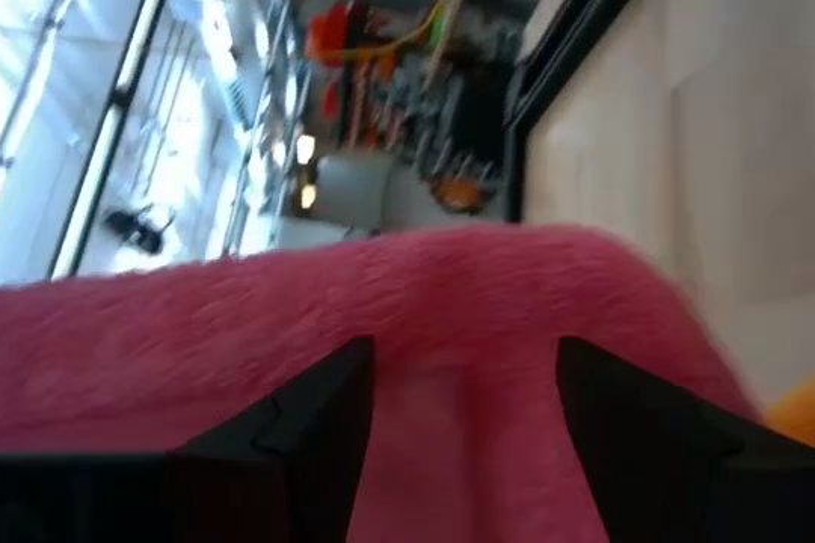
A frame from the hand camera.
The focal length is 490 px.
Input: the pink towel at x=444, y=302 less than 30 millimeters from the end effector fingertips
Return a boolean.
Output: true
